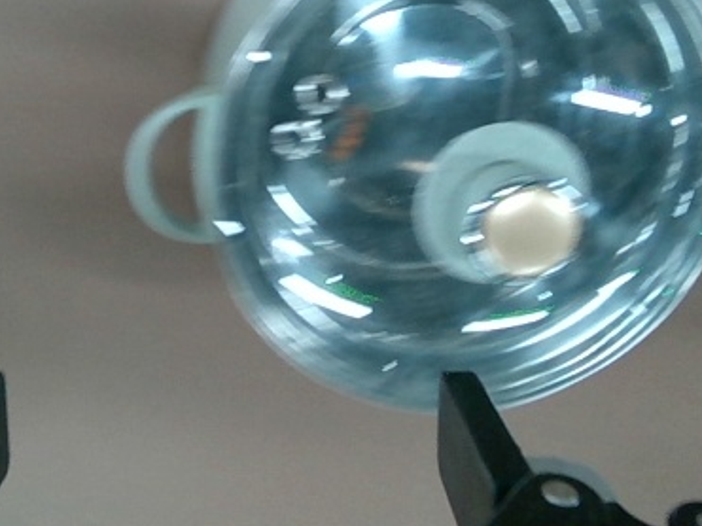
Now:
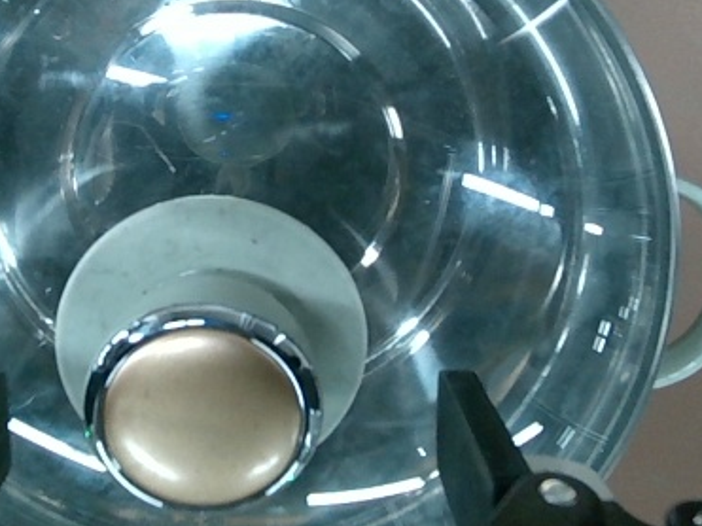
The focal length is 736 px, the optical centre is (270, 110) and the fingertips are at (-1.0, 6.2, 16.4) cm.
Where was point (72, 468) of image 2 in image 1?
[418, 309]
